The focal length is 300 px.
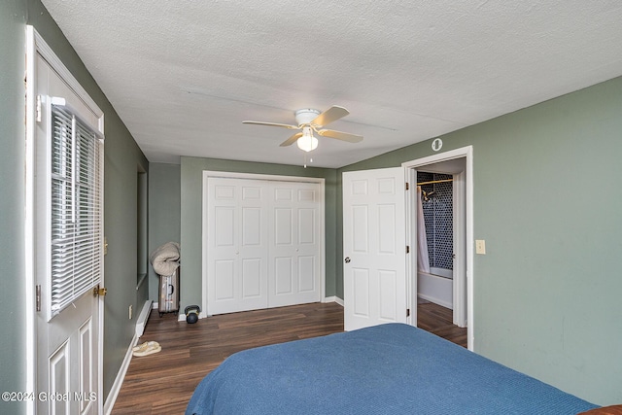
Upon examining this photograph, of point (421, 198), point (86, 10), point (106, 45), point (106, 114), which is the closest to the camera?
point (86, 10)

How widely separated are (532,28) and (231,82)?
5.29 feet

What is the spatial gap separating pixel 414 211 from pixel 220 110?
2.49 metres

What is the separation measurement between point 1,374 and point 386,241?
3.35m

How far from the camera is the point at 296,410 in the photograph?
1.22 metres

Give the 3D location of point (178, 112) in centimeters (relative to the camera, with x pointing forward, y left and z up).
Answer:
(243, 109, 78)

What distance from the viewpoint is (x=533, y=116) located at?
2295 millimetres

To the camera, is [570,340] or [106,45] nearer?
[106,45]

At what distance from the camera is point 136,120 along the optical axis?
8.67 feet

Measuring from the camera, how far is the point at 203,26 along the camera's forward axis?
4.41 ft

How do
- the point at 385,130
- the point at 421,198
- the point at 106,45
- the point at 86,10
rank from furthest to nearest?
the point at 421,198, the point at 385,130, the point at 106,45, the point at 86,10

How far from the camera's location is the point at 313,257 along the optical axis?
16.7 ft

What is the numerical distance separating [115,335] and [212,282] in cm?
197

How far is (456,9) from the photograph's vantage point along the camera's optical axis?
1.23m

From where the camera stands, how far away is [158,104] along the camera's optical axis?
2270 millimetres

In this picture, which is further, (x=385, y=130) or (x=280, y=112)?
(x=385, y=130)

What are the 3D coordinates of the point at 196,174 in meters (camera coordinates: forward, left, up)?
(4.32, 1.67, 0.48)

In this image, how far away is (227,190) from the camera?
452 centimetres

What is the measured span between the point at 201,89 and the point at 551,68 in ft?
7.09

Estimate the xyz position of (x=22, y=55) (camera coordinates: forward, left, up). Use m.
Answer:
(1.05, 1.03, 0.54)

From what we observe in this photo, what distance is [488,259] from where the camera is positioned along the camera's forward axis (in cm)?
264

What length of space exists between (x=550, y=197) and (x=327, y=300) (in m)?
3.70

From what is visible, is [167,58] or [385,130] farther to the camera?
[385,130]
